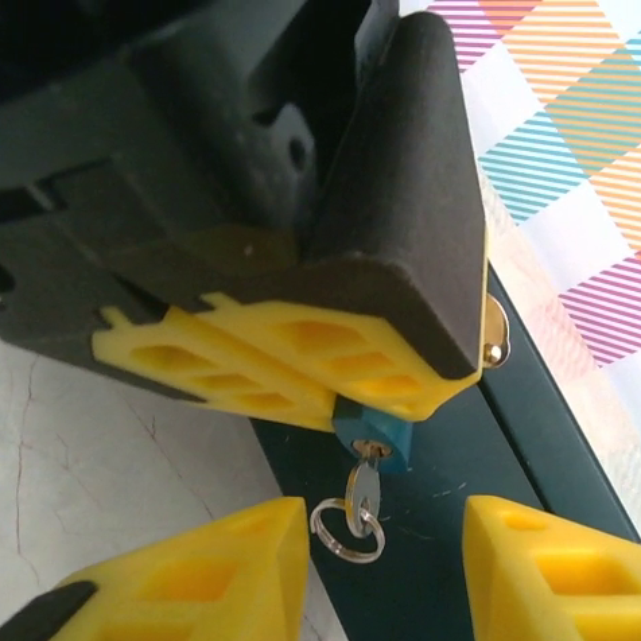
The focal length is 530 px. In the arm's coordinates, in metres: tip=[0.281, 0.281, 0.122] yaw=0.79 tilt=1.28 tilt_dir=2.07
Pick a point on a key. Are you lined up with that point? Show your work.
Key: at (362, 486)
Going straight down, the gripper lands at: (126, 620)
Gap right in the image ≈ 0.004 m
Gap up in the image ≈ 0.012 m
Image right, in the arm's axes = (cos(yaw), sin(yaw)) = (cos(0.79), sin(0.79)) = (0.704, 0.710)
Image up, in the arm's axes = (-sin(yaw), cos(yaw)) = (-0.710, 0.704)
Move = gap right × image right + gap up × image up = 0.004 × (0.704, 0.710) + 0.012 × (-0.710, 0.704) = (-0.006, 0.011) m
Target = tip + move = (0.281, 0.281) + (-0.006, 0.011) = (0.275, 0.292) m
Length of the move = √((-0.006)² + 0.011²) = 0.013 m
Lined up (within 0.02 m)? 0.013 < 0.02, so yes
